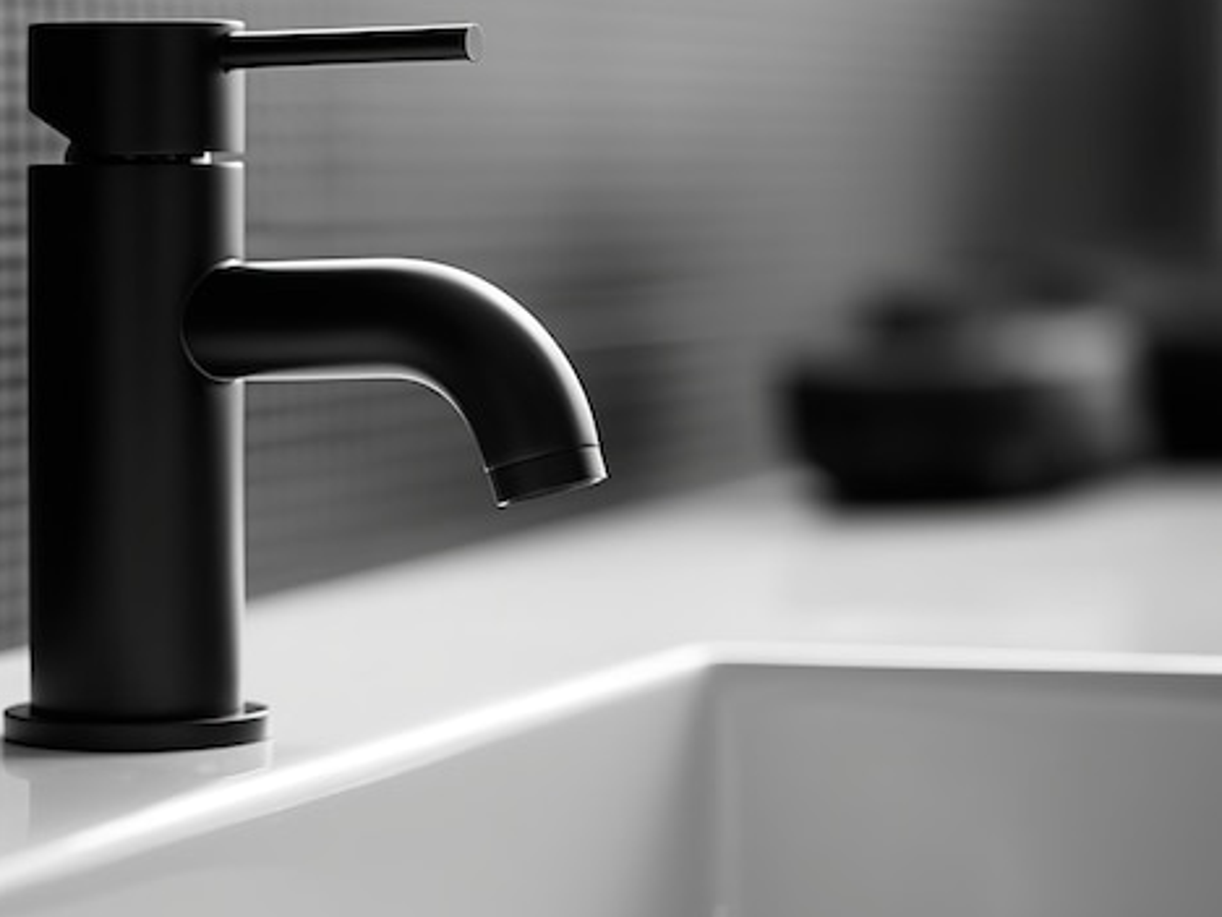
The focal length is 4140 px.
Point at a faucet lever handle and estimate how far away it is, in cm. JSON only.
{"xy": [353, 45], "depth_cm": 92.5}
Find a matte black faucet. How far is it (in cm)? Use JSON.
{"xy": [189, 361], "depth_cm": 94.9}
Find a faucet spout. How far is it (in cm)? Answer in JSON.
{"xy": [413, 348], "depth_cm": 91.3}
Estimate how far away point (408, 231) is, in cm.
136.5
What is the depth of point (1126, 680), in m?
1.067
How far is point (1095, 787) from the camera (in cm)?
107.0
